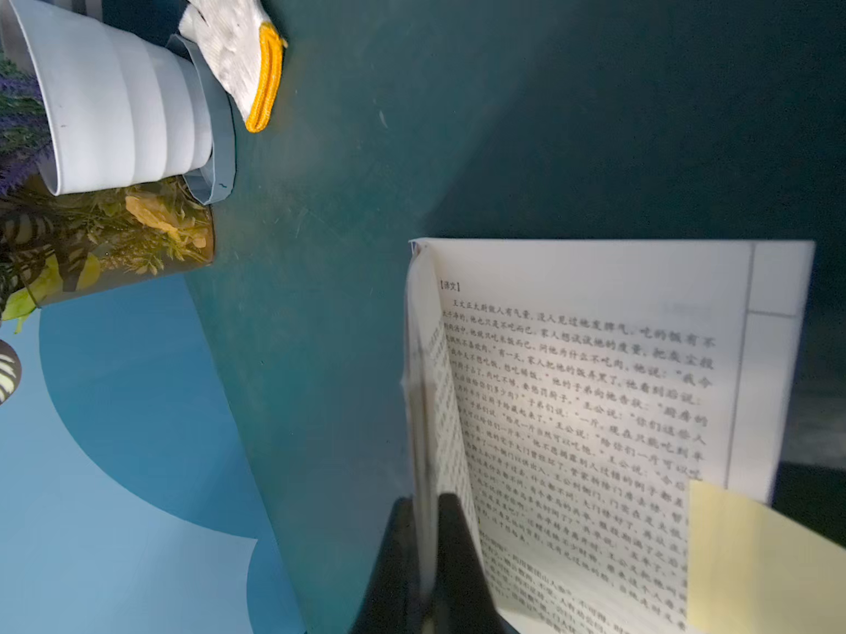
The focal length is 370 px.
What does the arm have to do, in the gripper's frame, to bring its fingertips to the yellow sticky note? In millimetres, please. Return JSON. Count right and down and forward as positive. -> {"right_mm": 95, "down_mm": 19, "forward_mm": -3}
